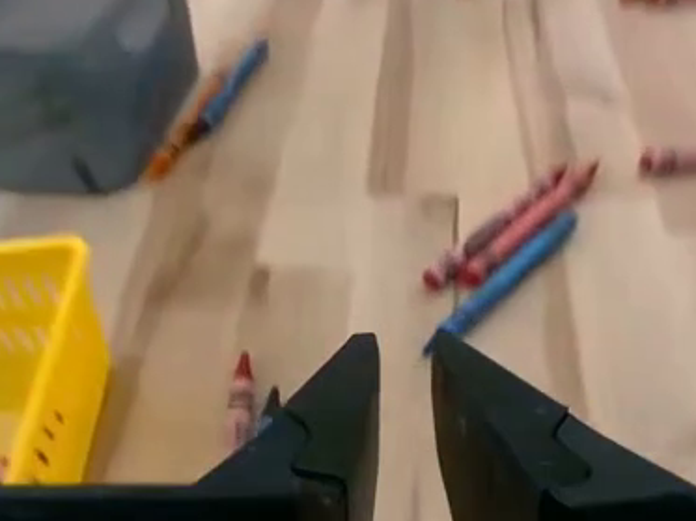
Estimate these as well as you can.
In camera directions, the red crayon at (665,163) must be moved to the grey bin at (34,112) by 281 mm left, 19 mm up and 16 mm back.
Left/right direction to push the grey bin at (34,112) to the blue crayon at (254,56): right.
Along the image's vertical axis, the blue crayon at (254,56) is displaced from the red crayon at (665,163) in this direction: up.
